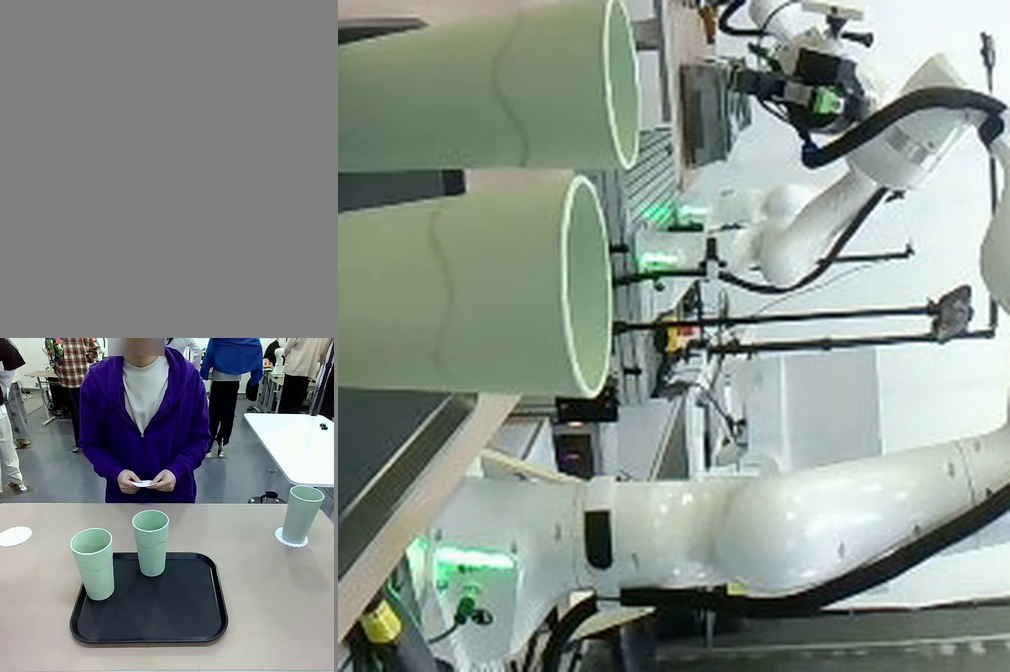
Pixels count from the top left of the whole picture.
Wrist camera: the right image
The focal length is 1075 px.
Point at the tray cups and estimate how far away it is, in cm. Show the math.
Position in the image: (416, 281)
Edges: (396, 206), (425, 392)
Apparent size = √((425 - 396)² + (392 - 206)²) = 188 px
Real size ≈ 7.2 cm
Distance from the camera = focal length × real size / apparent size = 1075 × 7.2 / 188 = 41.2 cm
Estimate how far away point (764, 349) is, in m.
3.08
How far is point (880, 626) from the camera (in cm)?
493.9
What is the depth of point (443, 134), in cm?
49.5
